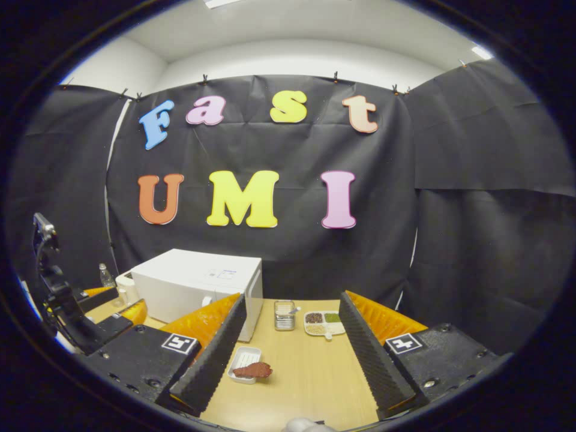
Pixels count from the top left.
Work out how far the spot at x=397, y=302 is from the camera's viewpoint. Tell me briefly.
The distance from the camera to the spot at x=397, y=302 is 91.2 centimeters.

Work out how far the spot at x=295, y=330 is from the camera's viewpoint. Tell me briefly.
The distance from the camera to the spot at x=295, y=330 is 60.0 centimeters.

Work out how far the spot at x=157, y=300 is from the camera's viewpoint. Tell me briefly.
The distance from the camera to the spot at x=157, y=300 is 47.8 centimeters.

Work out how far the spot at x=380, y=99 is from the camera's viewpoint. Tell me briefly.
The distance from the camera to the spot at x=380, y=99 is 82.1 centimeters.

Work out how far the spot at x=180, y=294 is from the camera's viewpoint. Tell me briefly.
The distance from the camera to the spot at x=180, y=294 is 46.3 centimeters.

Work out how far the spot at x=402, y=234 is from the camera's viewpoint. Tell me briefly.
The distance from the camera to the spot at x=402, y=234 is 86.8 centimeters.

